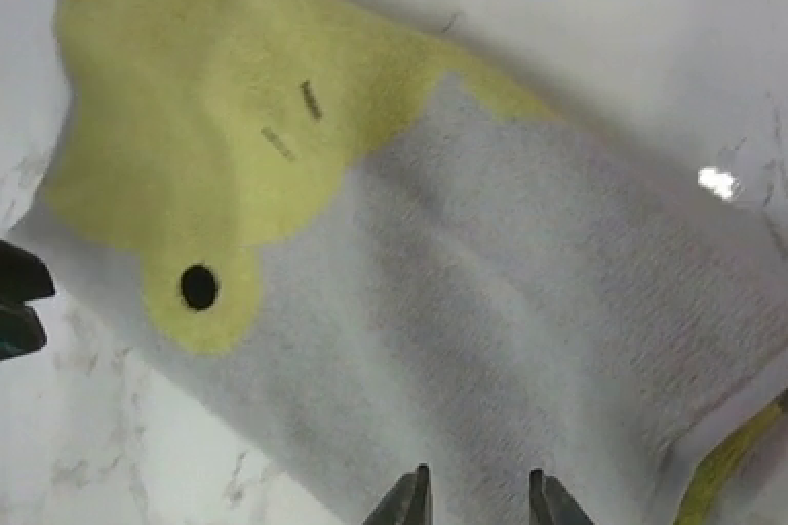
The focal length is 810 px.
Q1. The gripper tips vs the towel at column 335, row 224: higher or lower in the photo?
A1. lower

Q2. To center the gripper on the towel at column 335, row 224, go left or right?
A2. left

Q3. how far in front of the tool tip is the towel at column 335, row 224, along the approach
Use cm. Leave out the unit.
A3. 9.6

